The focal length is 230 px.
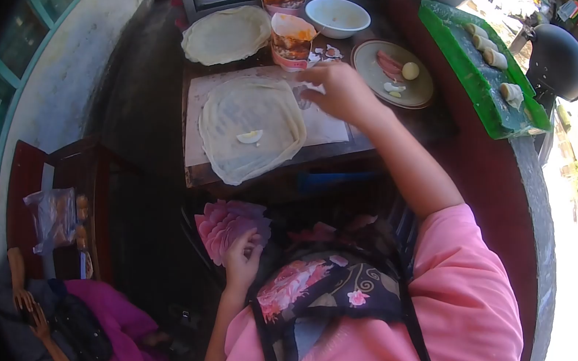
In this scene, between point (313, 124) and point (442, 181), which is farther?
point (313, 124)

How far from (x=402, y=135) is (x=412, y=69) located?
10.82 inches

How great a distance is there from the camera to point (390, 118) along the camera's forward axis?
27.2 cm

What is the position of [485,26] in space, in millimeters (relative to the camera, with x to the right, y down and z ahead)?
(501, -426, 313)

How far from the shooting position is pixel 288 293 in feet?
0.92

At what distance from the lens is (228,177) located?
364 millimetres

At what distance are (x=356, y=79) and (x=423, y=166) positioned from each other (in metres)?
0.15

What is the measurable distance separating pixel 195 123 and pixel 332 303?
369mm

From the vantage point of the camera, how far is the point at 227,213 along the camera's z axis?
542 millimetres

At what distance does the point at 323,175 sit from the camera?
63.1cm

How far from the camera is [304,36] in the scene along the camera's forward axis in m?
0.41

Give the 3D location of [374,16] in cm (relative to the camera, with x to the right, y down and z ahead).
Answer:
(23.3, -48.9, 50.0)

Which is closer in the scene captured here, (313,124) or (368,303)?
(368,303)

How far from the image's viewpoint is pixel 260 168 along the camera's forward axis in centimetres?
37.4

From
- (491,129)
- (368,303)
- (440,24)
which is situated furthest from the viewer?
(440,24)

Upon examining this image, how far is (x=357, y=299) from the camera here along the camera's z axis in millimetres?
220

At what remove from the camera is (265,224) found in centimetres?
60.1

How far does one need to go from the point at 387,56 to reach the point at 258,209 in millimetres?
523

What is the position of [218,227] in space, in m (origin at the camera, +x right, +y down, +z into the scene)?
(-0.166, 0.108, 0.504)

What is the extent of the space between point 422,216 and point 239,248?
0.33m

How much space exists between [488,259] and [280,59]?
0.47 metres

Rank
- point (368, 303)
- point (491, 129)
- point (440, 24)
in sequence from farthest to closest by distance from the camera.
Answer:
point (440, 24) > point (491, 129) > point (368, 303)
